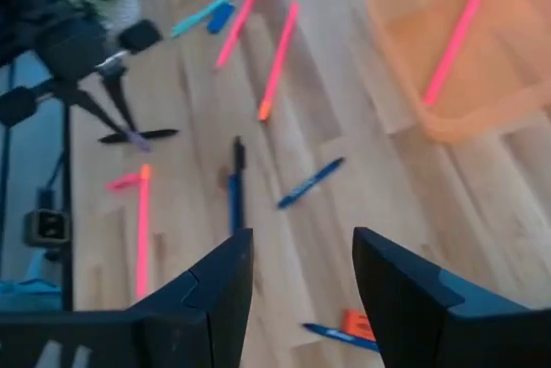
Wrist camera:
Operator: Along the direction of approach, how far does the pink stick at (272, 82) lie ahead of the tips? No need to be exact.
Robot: About 35 centimeters
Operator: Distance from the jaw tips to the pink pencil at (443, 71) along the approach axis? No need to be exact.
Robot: About 27 centimeters
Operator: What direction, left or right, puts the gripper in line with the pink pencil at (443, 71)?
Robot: Right
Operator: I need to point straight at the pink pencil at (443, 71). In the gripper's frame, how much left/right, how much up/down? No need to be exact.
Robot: Right by 16 centimeters, then up by 5 centimeters
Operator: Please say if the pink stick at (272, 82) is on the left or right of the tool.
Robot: Left
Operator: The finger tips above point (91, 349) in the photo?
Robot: Yes
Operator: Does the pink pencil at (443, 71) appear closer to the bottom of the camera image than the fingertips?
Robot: No
